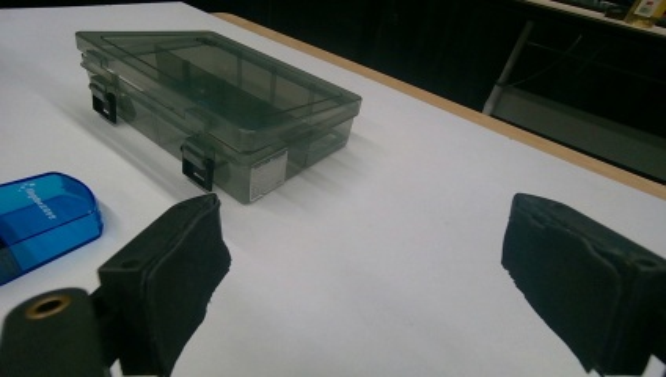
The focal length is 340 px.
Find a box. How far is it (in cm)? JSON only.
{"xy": [280, 131], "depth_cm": 21.5}
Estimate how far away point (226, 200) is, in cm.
23.1
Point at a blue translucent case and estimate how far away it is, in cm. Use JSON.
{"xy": [49, 211], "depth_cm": 18.3}
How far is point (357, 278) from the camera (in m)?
0.198
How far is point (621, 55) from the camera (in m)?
1.447
